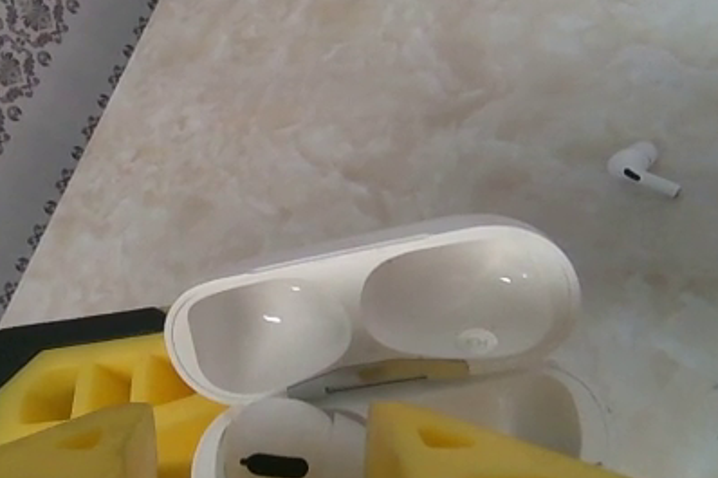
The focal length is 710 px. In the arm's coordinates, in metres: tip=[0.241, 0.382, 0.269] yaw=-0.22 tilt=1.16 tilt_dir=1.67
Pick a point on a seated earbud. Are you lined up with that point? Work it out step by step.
Seated earbud: pixel (284, 459)
Where the gripper would land if lowered vertically: (288, 446)
Offset right in the picture ≈ -0.001 m
Offset up in the picture ≈ -0.001 m
Picture right, in the arm's axes = (cos(yaw), sin(yaw)) = (cos(-0.22), sin(-0.22)) = (0.976, -0.218)
Picture up, in the arm's axes = (-sin(yaw), cos(yaw)) = (0.218, 0.976)
Move = offset right × picture right + offset up × picture up = -0.001 × (0.976, -0.218) + (-0.001) × (0.218, 0.976) = (-0.001, -0.001) m
New position = tip + move = (0.241, 0.382) + (-0.001, -0.001) = (0.240, 0.381) m
Length of the move = √((-0.001)² + (-0.001)²) = 0.001 m
Lined up (within 0.02 m)? 0.001 < 0.02, so yes
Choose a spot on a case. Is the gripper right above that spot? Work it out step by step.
Case: pixel (377, 305)
Where the gripper would land if lowered vertically: (288, 446)
Offset right in the picture ≈ 0.015 m
Offset up in the picture ≈ 0.018 m
Picture right, in the arm's axes = (cos(yaw), sin(yaw)) = (cos(-0.22), sin(-0.22)) = (0.976, -0.218)
Picture up, in the arm's axes = (-sin(yaw), cos(yaw)) = (0.218, 0.976)
Move = offset right × picture right + offset up × picture up = 0.015 × (0.976, -0.218) + 0.018 × (0.218, 0.976) = (0.019, 0.014) m
New position = tip + move = (0.241, 0.382) + (0.019, 0.014) = (0.260, 0.396) m
Length of the move = √(0.019² + 0.014²) = 0.024 m
Lined up (within 0.02 m)? 0.024 ≥ 0.02, so no
